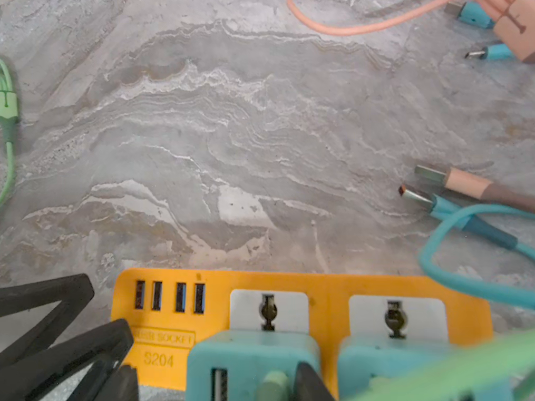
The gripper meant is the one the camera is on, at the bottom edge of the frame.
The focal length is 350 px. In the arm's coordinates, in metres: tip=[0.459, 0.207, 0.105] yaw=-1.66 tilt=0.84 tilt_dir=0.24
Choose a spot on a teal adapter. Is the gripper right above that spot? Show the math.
Teal adapter: pixel (253, 358)
Where the gripper would land: (227, 380)
Error right in the image: about 0.008 m
Error up in the image: about 0.006 m
Image right, in the arm's axes = (cos(yaw), sin(yaw)) = (cos(-1.66), sin(-1.66)) = (-0.089, -0.996)
Image up, in the arm's axes = (-sin(yaw), cos(yaw)) = (0.996, -0.089)
Move = error right * image right + error up * image up = 0.008 * (-0.089, -0.996) + 0.006 * (0.996, -0.089) = (0.005, -0.009) m
Goal = tip + move = (0.459, 0.207) + (0.005, -0.009) = (0.464, 0.198) m
Distance to move = sqrt(0.005^2 + (-0.009)^2) = 0.010 m
Lined up (within 0.02 m)? 0.010 < 0.02, so yes
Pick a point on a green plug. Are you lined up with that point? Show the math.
Green plug: pixel (271, 391)
Where the gripper would land: (227, 380)
Error right in the image: about 0.014 m
Error up in the image: about -0.001 m
Image right, in the arm's axes = (cos(yaw), sin(yaw)) = (cos(-1.66), sin(-1.66)) = (-0.089, -0.996)
Image up, in the arm's axes = (-sin(yaw), cos(yaw)) = (0.996, -0.089)
Move = error right * image right + error up * image up = 0.014 * (-0.089, -0.996) + (-0.001) * (0.996, -0.089) = (-0.002, -0.014) m
Goal = tip + move = (0.459, 0.207) + (-0.002, -0.014) = (0.457, 0.193) m
Distance to move = sqrt((-0.002)^2 + (-0.014)^2) = 0.014 m
Lined up (within 0.02 m)? 0.014 < 0.02, so yes
